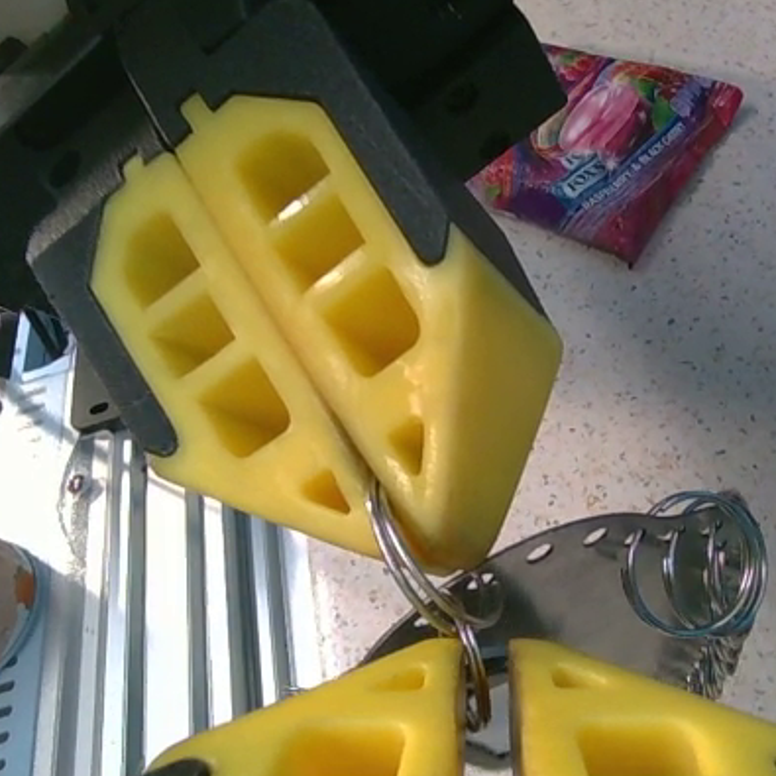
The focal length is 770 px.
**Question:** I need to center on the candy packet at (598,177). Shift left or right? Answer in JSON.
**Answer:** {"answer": "right"}

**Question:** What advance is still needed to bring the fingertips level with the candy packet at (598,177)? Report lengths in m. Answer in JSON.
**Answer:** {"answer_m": 0.335}

